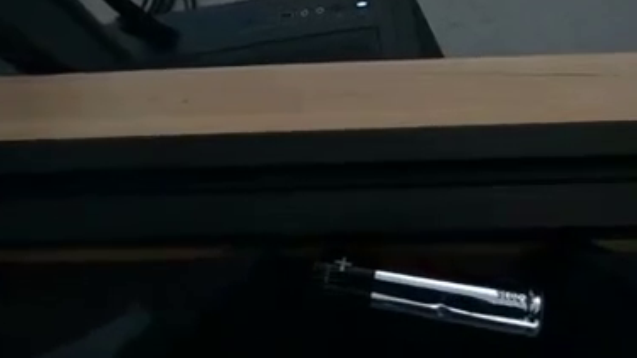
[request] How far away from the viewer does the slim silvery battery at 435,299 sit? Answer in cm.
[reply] 10.6 centimetres from the camera.
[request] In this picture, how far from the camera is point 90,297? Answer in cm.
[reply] I'd estimate 12.2 centimetres.
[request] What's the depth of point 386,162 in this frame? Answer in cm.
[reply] Around 10.4 centimetres.
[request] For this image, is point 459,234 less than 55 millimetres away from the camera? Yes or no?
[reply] No.
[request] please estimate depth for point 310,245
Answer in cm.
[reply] It's about 10.8 centimetres away.
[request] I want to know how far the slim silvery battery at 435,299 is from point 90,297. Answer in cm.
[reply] Somewhere around 7.3 centimetres.
